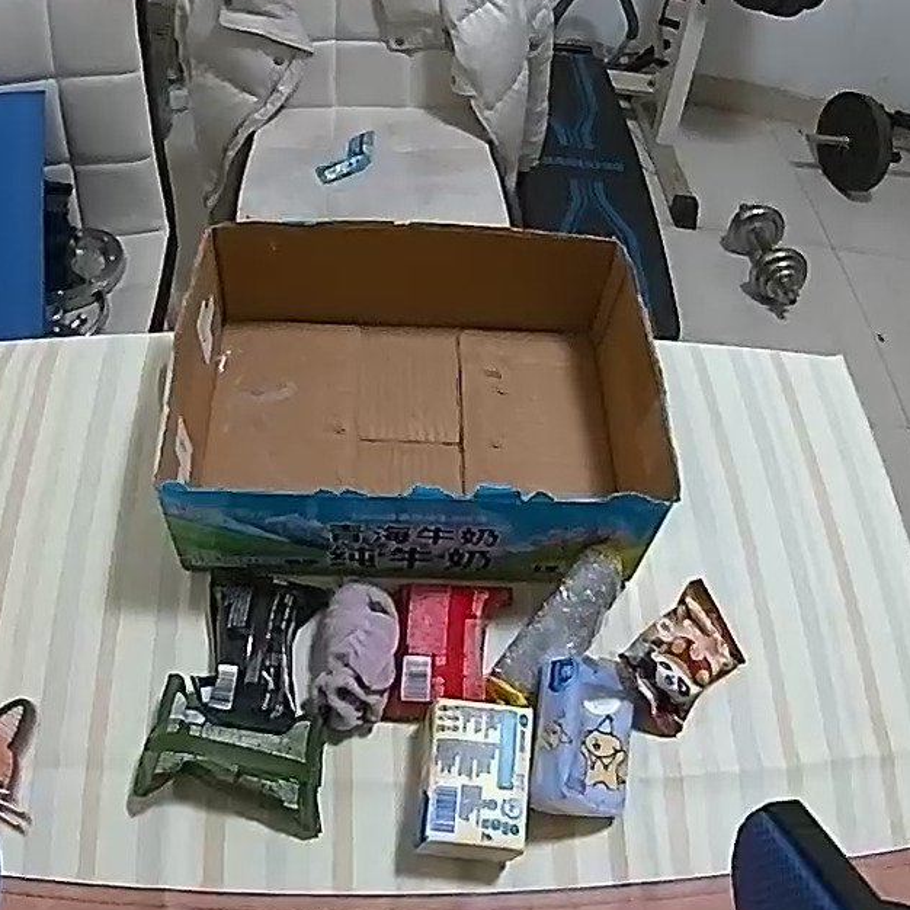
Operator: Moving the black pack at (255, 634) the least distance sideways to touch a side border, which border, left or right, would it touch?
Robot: left
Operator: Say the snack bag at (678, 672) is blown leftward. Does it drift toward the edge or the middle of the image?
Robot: the middle
